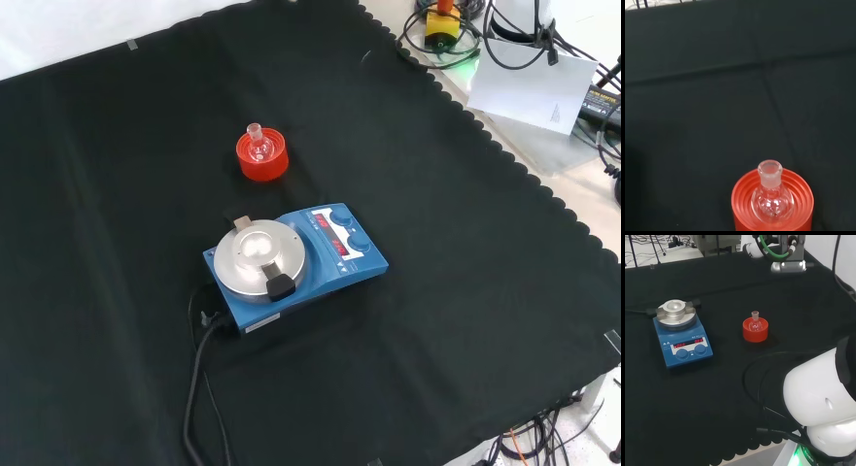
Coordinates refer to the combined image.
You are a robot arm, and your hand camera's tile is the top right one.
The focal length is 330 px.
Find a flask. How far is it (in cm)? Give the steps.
Position in the image: (770, 199)
Edges: (756, 188), (792, 196)
Apparent size = √((792 - 756)² + (196 - 188)²) = 37 px
Real size ≈ 4.2 cm
Distance = focal length · real size / apparent size = 330 · 4.2 / 37 = 37.5 cm
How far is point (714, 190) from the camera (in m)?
0.456
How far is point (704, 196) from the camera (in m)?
0.450
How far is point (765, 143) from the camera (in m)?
0.510
